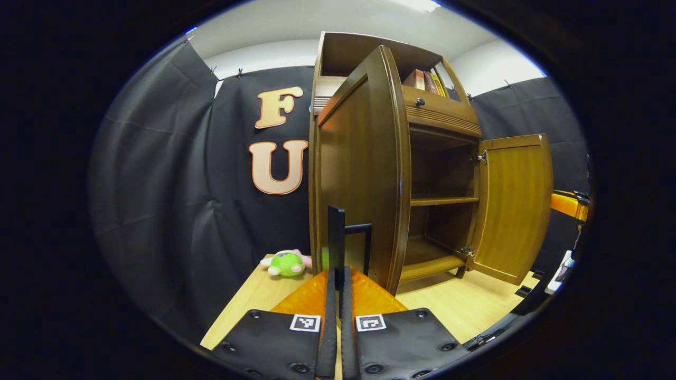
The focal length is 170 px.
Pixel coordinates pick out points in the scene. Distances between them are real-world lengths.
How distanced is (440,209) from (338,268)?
2.354 ft

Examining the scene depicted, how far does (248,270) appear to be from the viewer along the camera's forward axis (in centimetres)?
82.2

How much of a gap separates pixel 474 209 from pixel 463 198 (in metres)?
0.097

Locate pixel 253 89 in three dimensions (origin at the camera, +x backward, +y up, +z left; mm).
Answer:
(-814, 777, 557)

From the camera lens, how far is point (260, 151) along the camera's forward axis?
31.92 inches

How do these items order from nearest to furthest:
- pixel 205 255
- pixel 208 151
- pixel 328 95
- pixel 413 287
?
pixel 328 95
pixel 413 287
pixel 205 255
pixel 208 151

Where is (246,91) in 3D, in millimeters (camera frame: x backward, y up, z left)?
(-809, 767, 606)

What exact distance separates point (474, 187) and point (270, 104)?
1122mm

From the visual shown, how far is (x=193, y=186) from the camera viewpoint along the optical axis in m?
0.626

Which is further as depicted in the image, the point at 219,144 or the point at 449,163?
the point at 219,144

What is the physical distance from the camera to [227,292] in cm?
64.6

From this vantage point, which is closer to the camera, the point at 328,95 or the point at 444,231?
the point at 328,95

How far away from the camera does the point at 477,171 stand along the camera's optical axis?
0.445m

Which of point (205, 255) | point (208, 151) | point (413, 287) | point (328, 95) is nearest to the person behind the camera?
point (328, 95)

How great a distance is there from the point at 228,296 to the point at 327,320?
1.035 m

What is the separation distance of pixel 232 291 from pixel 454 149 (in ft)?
4.592

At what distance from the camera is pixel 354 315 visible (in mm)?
67

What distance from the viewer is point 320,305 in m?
0.077

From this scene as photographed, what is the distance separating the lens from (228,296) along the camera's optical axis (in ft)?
2.073

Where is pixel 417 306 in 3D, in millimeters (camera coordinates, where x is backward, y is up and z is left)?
(-331, -365, -225)

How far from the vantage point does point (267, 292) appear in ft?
1.306

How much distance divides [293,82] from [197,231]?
1130mm

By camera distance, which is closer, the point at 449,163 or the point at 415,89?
the point at 415,89
